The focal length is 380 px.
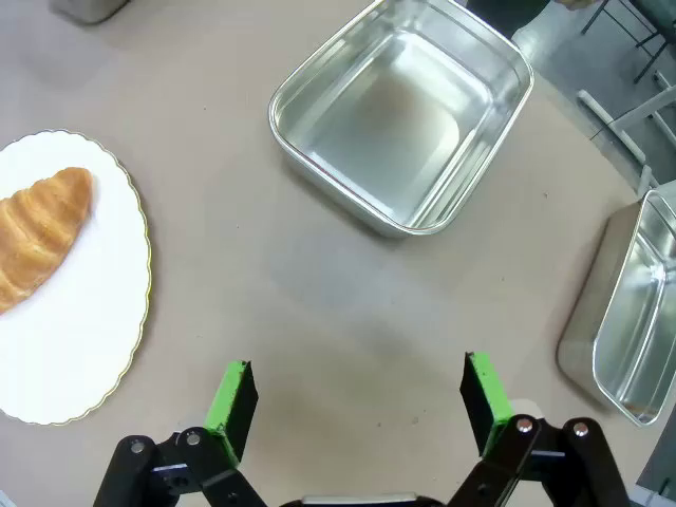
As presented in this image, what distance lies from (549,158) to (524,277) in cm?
11.1

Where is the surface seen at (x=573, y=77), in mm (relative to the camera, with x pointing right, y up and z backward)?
(1095, 860, -1404)

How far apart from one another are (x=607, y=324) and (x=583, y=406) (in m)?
0.08

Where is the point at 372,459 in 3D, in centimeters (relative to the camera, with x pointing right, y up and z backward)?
(2.3, -13.8, -24.2)

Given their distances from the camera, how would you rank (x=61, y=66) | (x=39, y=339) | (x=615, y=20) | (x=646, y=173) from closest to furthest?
(x=39, y=339)
(x=61, y=66)
(x=646, y=173)
(x=615, y=20)

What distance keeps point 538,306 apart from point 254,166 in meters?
0.24

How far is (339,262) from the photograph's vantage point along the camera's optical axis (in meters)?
0.26

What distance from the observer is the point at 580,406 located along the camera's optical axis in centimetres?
26.8

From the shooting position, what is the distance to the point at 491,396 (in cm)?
10.6

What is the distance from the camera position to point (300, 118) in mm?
257

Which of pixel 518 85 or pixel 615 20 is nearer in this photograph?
pixel 518 85

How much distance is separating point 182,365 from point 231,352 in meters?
0.04

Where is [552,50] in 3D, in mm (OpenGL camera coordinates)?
(1015, 1002, -1415)

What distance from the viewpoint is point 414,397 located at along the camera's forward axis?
0.25 m

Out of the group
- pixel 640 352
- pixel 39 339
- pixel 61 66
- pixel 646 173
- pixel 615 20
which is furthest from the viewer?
pixel 615 20

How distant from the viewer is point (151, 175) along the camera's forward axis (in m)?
0.25

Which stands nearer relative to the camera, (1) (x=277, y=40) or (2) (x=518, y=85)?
(2) (x=518, y=85)

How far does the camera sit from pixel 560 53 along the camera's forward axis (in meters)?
1.42

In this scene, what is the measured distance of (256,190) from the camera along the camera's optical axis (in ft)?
0.84

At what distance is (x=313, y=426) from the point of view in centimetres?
24.0

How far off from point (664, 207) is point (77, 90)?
523mm

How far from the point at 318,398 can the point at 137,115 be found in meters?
0.25

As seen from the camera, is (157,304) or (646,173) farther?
(646,173)
